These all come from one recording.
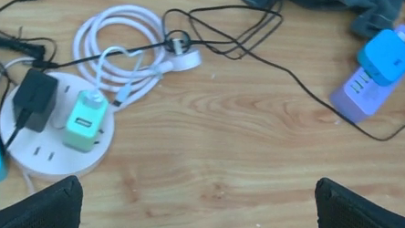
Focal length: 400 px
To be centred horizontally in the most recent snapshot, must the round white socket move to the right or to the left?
right
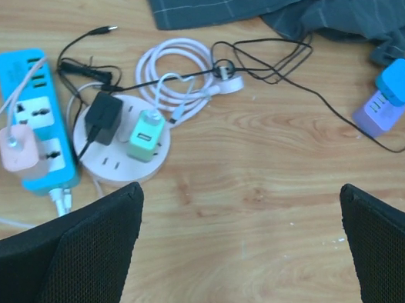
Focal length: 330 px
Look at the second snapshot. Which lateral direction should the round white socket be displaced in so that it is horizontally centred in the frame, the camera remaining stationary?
right
